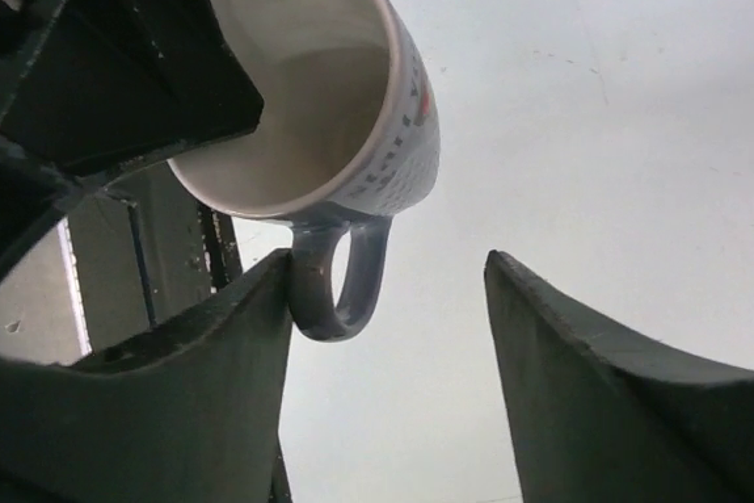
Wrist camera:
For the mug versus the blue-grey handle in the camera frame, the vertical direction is up.
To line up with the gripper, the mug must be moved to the right in this image.
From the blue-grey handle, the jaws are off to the right as seen in the photo.
